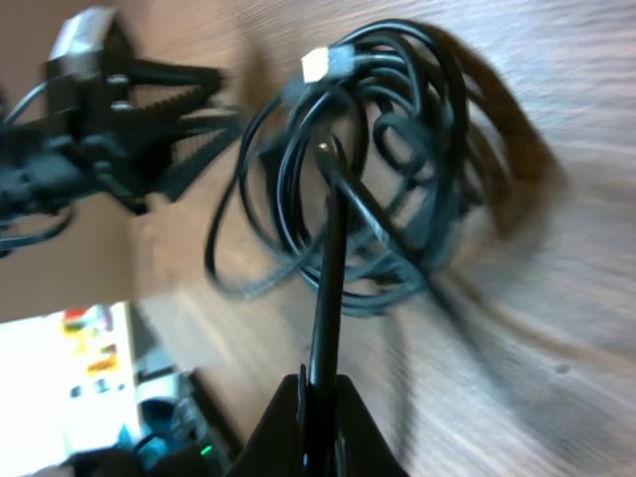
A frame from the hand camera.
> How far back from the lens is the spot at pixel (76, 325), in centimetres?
202.5 centimetres.
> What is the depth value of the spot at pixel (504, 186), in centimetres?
It's 15.9 centimetres away.
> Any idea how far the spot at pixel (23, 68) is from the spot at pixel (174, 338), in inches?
Roughly 19.9 inches.
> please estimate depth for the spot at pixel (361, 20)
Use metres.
I'd estimate 0.209 metres.
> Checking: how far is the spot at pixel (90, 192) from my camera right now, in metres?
Depth: 0.274 metres.
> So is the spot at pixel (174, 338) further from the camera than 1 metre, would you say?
no
